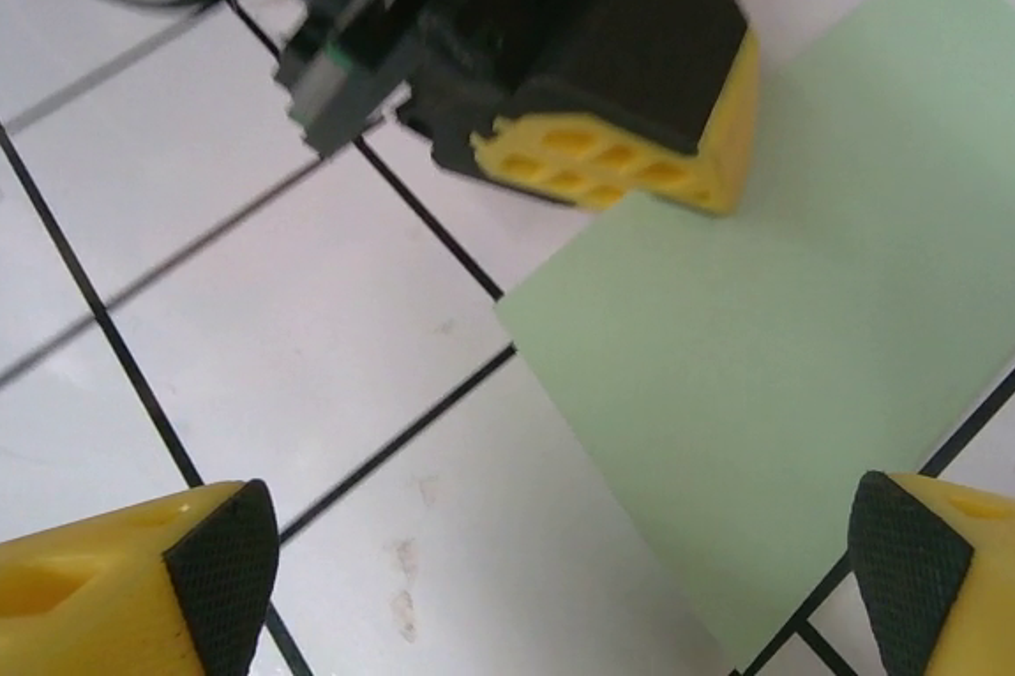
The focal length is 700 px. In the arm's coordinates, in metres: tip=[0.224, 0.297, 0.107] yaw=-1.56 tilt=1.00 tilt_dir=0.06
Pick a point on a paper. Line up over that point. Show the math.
Paper: pixel (744, 362)
Where the gripper would land: (596, 588)
Gap right in the picture ≈ 0.041 m
Gap up in the picture ≈ 0.049 m
Picture right, in the arm's axes = (cos(yaw), sin(yaw)) = (cos(-1.56), sin(-1.56)) = (0.011, -1.000)
Picture up, in the arm's axes = (-sin(yaw), cos(yaw)) = (1.000, 0.011)
Move = gap right · picture right + gap up · picture up = 0.041 · (0.011, -1.000) + 0.049 · (1.000, 0.011) = (0.049, -0.040) m
Target = tip + move = (0.224, 0.297) + (0.049, -0.040) = (0.273, 0.257) m
Distance to move = √(0.049² + (-0.040)²) = 0.063 m
Lined up already (within 0.02 m)? 0.063 ≥ 0.02, so no
